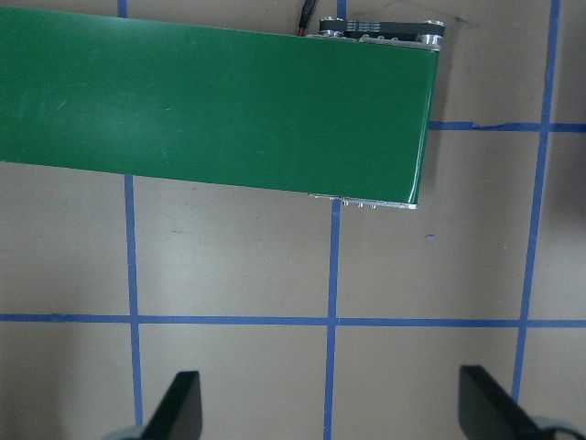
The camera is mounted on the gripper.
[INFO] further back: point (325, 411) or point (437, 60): point (325, 411)
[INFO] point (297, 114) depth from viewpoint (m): 0.419
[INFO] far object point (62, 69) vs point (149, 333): point (149, 333)
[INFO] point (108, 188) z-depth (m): 0.500
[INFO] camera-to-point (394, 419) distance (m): 0.554
